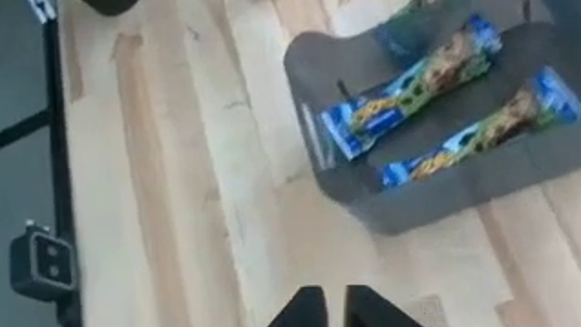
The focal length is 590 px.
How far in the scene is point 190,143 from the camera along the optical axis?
515 mm

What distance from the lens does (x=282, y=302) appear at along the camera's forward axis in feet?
1.376

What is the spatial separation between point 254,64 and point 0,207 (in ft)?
5.009

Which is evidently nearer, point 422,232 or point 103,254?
point 422,232

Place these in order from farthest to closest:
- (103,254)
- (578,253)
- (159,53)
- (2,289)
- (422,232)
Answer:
1. (2,289)
2. (159,53)
3. (103,254)
4. (422,232)
5. (578,253)

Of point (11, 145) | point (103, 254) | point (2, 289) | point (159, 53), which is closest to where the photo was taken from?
point (103, 254)

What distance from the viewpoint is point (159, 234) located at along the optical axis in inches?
19.12

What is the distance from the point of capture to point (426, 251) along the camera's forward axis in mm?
398

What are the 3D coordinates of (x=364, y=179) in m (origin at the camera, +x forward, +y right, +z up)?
(0.432, 0.054, -0.012)

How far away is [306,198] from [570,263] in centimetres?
18.7

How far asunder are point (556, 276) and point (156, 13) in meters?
0.441

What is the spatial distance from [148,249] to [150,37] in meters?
0.222

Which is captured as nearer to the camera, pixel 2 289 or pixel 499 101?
pixel 499 101

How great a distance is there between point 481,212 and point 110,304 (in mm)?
295

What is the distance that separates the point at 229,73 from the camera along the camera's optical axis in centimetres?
53.4

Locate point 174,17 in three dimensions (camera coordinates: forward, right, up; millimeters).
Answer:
(593, -113, 141)

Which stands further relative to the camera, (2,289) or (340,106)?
(2,289)

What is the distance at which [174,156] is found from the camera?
0.516m

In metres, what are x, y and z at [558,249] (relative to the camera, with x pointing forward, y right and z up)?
(0.368, 0.167, -0.054)

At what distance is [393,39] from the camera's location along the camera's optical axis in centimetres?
46.5

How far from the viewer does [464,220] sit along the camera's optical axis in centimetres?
39.8

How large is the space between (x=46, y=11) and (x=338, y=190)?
1.489 feet

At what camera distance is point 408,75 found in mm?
431
